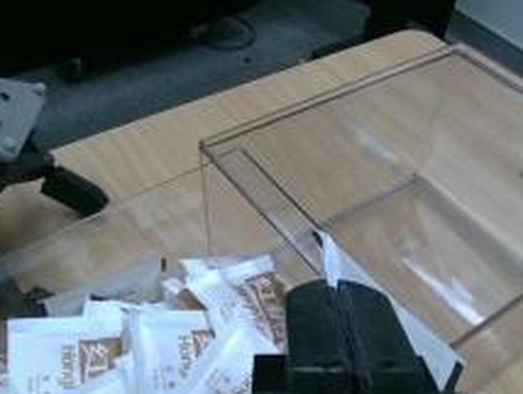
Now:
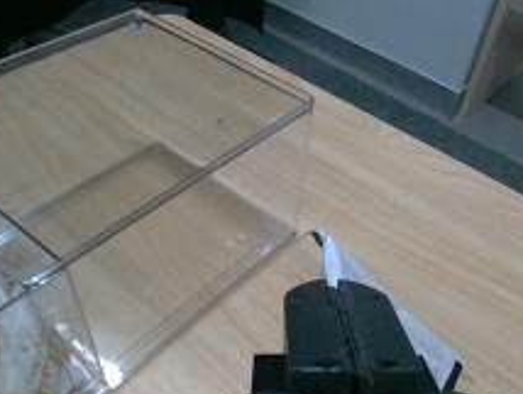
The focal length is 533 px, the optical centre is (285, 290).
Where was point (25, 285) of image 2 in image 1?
hidden
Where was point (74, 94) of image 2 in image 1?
[374, 125]
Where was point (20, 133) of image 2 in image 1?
[318, 160]
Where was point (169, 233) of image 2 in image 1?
[518, 316]
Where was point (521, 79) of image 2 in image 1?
out of view
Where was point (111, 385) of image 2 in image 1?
out of view
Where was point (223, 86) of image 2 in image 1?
out of view
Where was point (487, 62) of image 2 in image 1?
out of view
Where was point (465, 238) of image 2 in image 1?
out of view
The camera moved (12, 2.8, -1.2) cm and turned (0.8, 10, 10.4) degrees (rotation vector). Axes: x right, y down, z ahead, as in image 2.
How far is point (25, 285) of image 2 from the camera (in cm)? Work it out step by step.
In image 1: hidden, so can't triangulate
Depth ≈ 21.1 cm
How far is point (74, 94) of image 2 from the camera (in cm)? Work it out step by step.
In image 1: (374, 125)
Lens distortion: small
With the camera's turn undone = (374, 125) rotated by (-0.8, -10, -10.4) degrees = (250, 130)
Shift in x = 250 − 74 = 176 px
Pixels from centre = 250 − 285 = -35 px
Depth = (focal length × move right − pixels from centre × move ahead) ÷ shift = (533 × 12 − (-35) × (-1.2)) ÷ 176 = (6396 − 42) ÷ 176 = 6354 ÷ 176 = 36.1 cm
